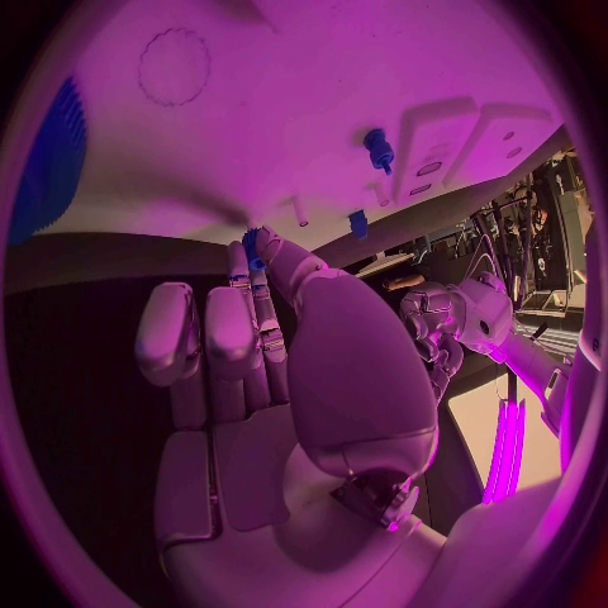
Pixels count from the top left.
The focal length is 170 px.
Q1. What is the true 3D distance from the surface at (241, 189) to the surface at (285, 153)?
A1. About 3.4 centimeters

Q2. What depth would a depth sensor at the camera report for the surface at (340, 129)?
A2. About 7.3 centimeters

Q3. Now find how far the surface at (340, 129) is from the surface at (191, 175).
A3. About 8.1 centimeters

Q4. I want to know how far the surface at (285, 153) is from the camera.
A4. About 8.1 centimeters

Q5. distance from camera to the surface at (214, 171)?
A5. About 7.4 centimeters

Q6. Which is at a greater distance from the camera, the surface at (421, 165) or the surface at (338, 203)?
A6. The surface at (338, 203)

